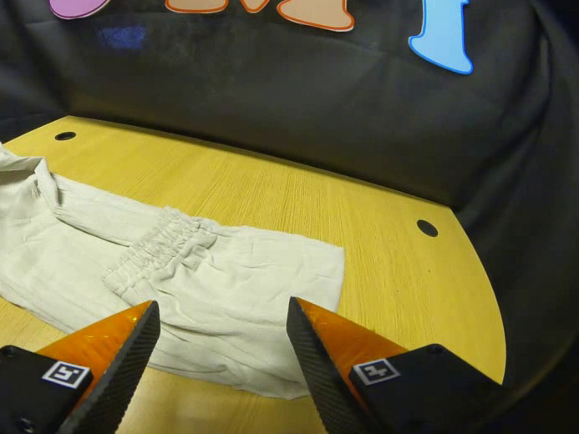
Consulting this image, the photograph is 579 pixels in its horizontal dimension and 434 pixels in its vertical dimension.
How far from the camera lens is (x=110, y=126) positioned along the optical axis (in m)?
0.56

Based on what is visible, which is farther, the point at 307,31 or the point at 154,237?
the point at 307,31

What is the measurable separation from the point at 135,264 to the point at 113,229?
0.318 feet

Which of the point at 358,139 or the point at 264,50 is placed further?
the point at 358,139

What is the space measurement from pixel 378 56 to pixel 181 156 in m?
0.48

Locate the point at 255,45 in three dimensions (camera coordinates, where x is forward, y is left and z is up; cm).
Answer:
(41.5, 4.4, 37.3)

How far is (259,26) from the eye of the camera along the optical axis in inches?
15.19

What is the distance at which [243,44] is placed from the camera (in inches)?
16.28

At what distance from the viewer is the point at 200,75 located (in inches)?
18.00

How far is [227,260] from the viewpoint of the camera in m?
0.30

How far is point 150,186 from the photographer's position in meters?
0.41

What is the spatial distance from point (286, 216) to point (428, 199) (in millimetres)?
430

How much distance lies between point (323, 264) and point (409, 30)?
51.9 centimetres

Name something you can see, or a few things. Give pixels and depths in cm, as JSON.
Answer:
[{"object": "gathered elastic waist", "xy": [154, 248], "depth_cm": 25.0}, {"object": "yellow wooden table", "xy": [271, 181], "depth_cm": 52.9}]

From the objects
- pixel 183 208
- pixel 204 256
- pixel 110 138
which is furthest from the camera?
pixel 110 138

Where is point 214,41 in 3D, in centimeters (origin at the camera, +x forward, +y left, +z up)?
(40.4, 12.5, 39.2)

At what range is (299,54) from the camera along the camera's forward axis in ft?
1.40

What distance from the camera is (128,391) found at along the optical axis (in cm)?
7.2
